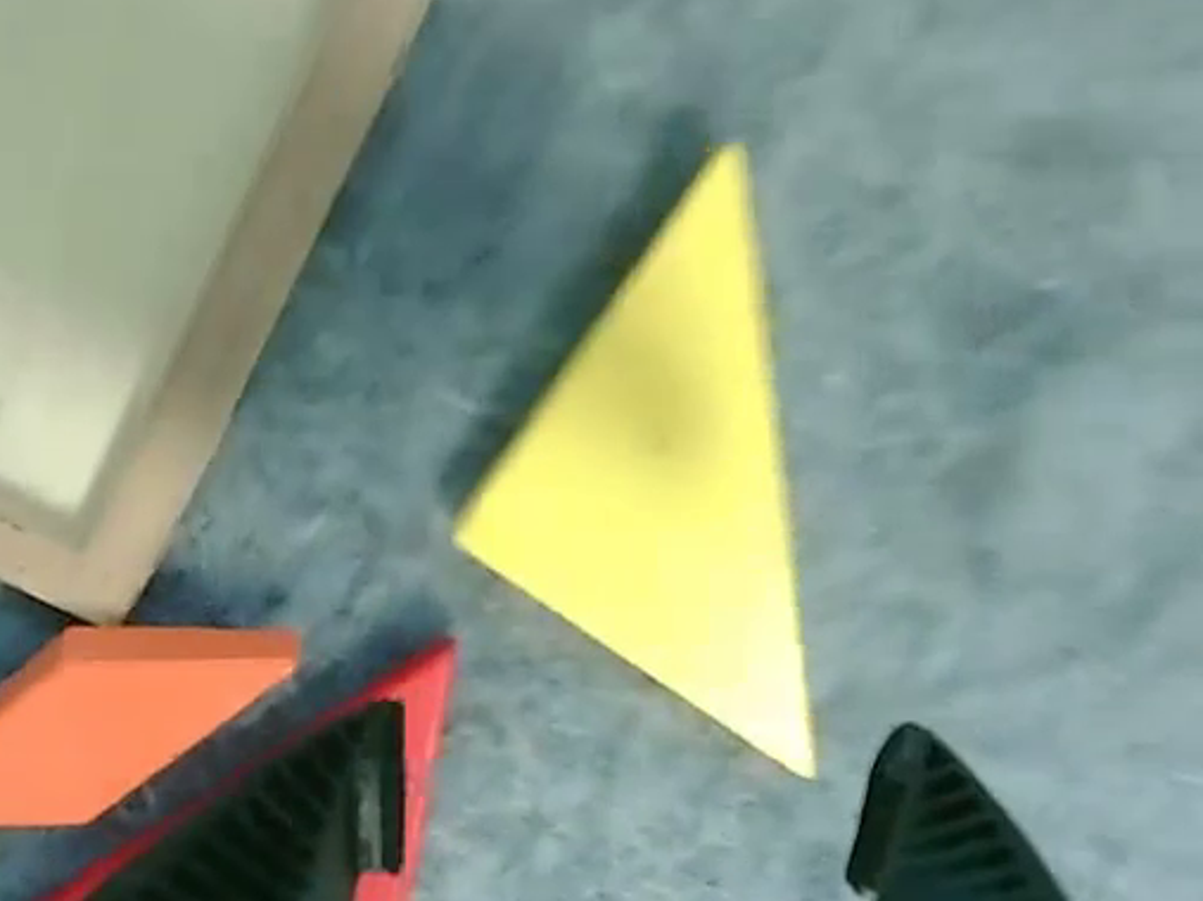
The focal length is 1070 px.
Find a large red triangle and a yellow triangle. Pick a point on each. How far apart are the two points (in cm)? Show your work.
Large red triangle: at (421, 684), depth ≈ 16.4 cm
Yellow triangle: at (629, 508), depth ≈ 16.0 cm
Offset in the image plane ≈ 4.1 cm
Depth offset = 16.4 − 16.0 = 0.4 cm
Straight-line distance = √(offset in the image plane² + depth offset²) = √(4.1² + 0.4²) = 4.1 cm
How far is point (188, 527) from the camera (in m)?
0.17
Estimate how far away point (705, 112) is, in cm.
15.4
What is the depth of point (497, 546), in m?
0.16
